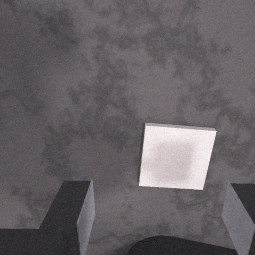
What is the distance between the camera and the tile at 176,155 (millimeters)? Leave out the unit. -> 156
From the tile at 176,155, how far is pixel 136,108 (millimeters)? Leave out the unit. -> 42
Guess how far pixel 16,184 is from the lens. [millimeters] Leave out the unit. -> 175
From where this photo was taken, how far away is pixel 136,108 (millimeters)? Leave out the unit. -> 150
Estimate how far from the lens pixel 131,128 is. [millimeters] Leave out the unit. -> 156
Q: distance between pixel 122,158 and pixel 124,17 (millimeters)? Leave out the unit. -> 90
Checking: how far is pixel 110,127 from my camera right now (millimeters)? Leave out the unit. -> 156
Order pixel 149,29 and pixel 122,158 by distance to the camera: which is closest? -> pixel 149,29
